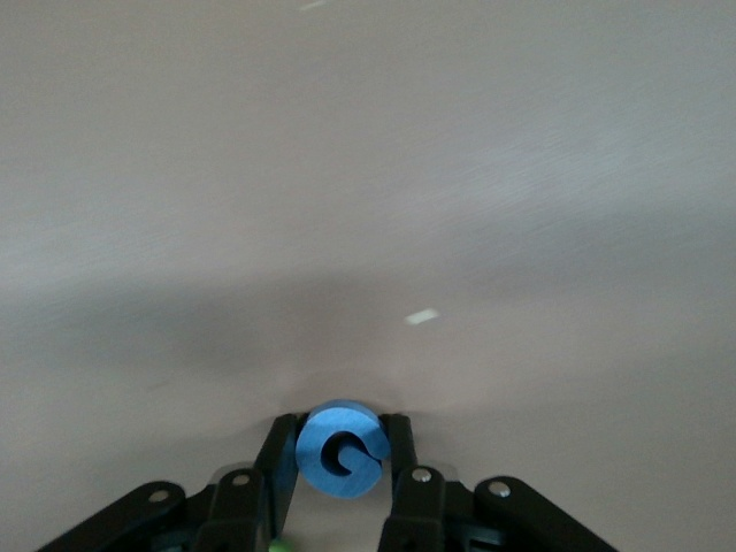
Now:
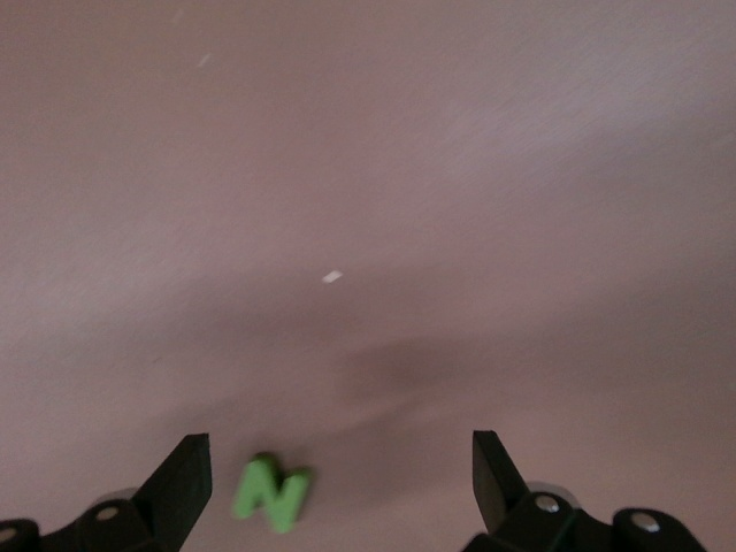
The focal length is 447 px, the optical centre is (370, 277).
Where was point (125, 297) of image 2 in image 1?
[137, 294]
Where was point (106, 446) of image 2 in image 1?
[58, 496]
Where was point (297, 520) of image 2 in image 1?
out of view
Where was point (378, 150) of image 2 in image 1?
[518, 169]
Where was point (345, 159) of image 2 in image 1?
[474, 172]
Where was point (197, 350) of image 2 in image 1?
[222, 382]
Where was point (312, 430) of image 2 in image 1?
[356, 513]
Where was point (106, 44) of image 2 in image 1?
out of view
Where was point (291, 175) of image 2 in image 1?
[400, 177]
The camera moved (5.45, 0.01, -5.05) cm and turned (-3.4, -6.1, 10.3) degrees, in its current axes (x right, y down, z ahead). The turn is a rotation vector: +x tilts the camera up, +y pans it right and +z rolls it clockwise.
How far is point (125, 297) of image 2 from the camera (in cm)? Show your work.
Same point in image 1: (137, 294)
Lens distortion: small
Without the rotation = (137, 294) rotated by (3.4, 6.1, -10.3) degrees = (199, 303)
Shift in x = 199 - 125 = 74 px
Pixels from centre = 199 - 370 = -171 px
Depth = (focal length · move right - pixels from centre · move ahead) / shift = (447 · 5.45 - (-171) · (-5.05)) / 74 = (2436.15 - 863.55) / 74 = 1572.6 / 74 = 21.3 cm
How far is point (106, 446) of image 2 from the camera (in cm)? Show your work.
Same point in image 1: (58, 496)
Lens distortion: small
Without the rotation = (58, 496) rotated by (3.4, 6.1, -10.3) degrees = (168, 496)
Shift in x = 168 - 106 = 62 px
Pixels from centre = 168 - 370 = -202 px
Depth = (focal length · move right - pixels from centre · move ahead) / shift = (447 · 5.45 - (-202) · (-5.05)) / 62 = (2436.15 - 1020.1) / 62 = 1416.05 / 62 = 22.8 cm
